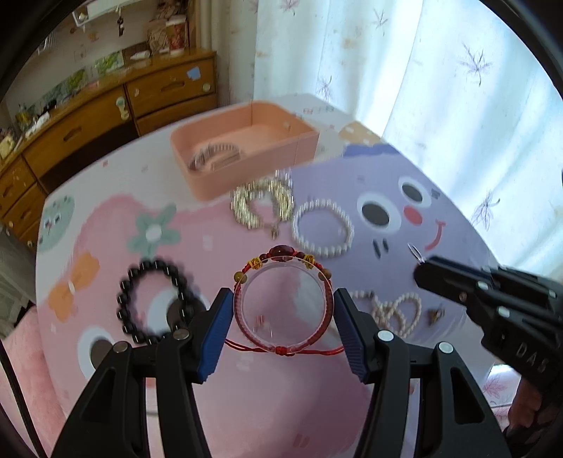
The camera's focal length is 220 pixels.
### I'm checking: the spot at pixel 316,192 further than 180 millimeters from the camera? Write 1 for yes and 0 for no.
1

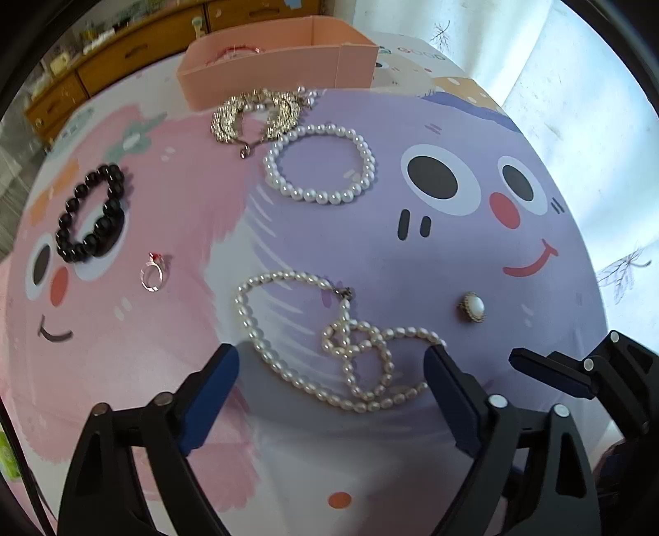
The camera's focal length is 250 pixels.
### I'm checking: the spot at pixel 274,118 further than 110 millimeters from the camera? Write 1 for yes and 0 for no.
1

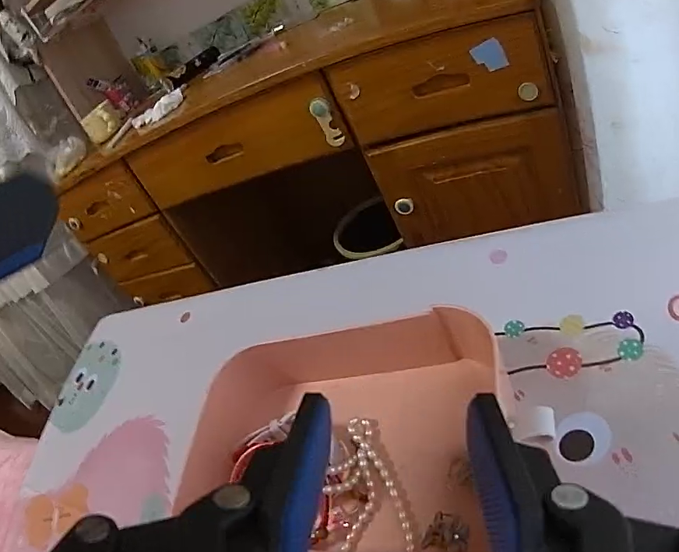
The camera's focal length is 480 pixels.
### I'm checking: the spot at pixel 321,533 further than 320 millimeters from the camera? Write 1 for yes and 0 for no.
0

